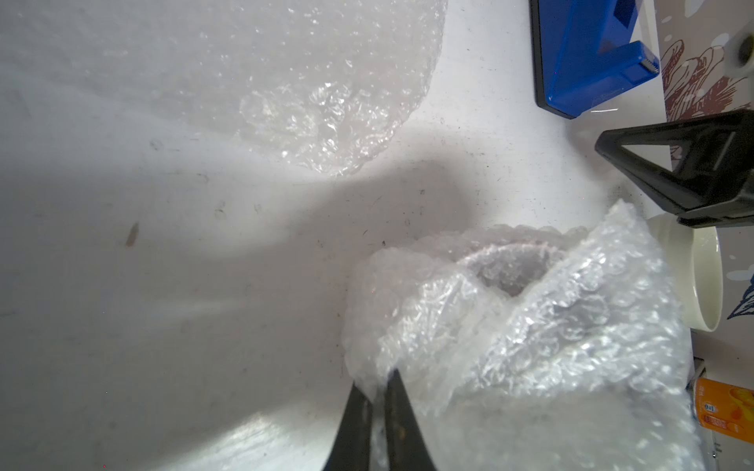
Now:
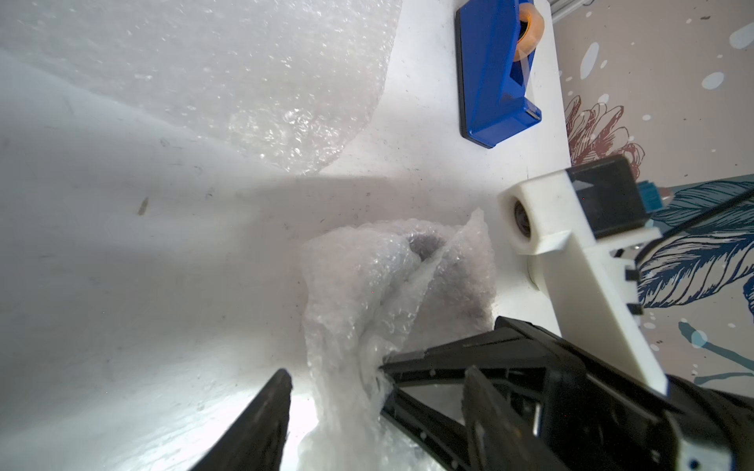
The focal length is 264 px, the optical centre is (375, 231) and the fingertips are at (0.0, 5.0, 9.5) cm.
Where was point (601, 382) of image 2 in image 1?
out of view
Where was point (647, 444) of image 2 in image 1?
out of view
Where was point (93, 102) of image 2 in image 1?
[55, 96]
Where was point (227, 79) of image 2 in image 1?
[231, 48]
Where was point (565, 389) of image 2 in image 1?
out of view
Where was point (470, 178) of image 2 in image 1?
[547, 160]
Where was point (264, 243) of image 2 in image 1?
[293, 269]
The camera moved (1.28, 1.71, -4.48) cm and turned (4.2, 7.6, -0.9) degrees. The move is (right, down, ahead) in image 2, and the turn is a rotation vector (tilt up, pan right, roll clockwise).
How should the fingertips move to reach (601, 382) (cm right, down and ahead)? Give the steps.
Same point in image 1: out of view, so can't triangulate
Depth: about 10.4 cm
Right of the camera: about 8.9 cm
Down from the camera: about 5.6 cm
From the fingertips = (right, down, depth) - fingertips = (8.9, 5.6, 10.4) - (0.0, 5.0, 9.5) = (8.9, 0.6, 0.9) cm
Would closing now pinch that exact spot? no
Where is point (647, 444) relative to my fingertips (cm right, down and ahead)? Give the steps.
Same point in image 1: out of view, so can't triangulate
Depth: about 8.3 cm
Right of the camera: about 8.6 cm
Down from the camera: about 6.3 cm
From the fingertips = (right, down, depth) - fingertips = (8.6, 6.3, 8.3) - (0.0, 5.0, 9.5) = (8.6, 1.3, -1.2) cm
Would closing now pinch that exact spot? no
